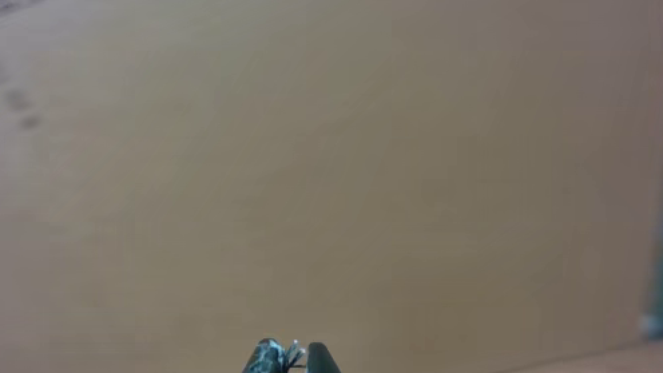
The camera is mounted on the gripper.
| the spot at (540, 337) camera range | 586 millimeters. |
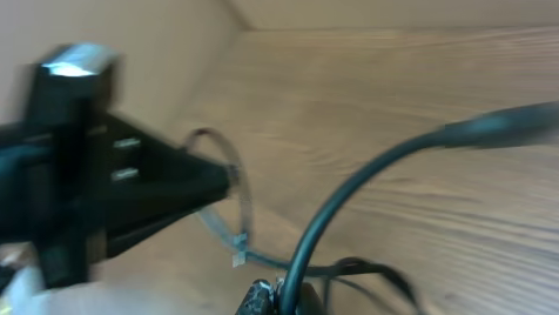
| the spot at (109, 9) camera range | 817 millimeters. |
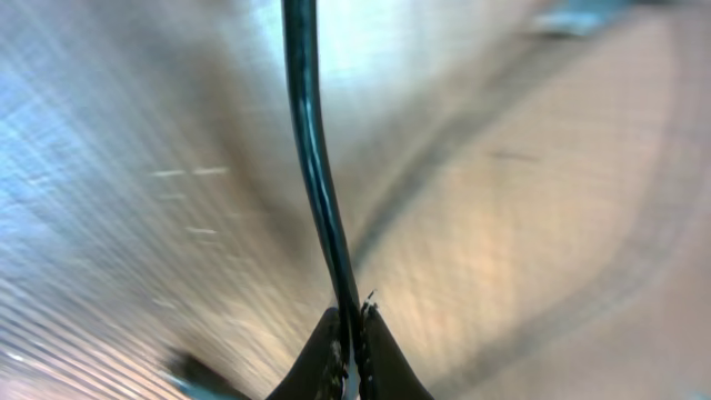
| the spot at (422, 313) camera range | 174 millimeters. |
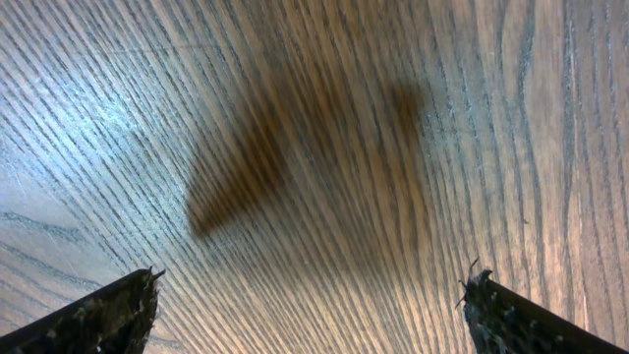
| the spot at (410, 317) camera range | 131 millimeters. |
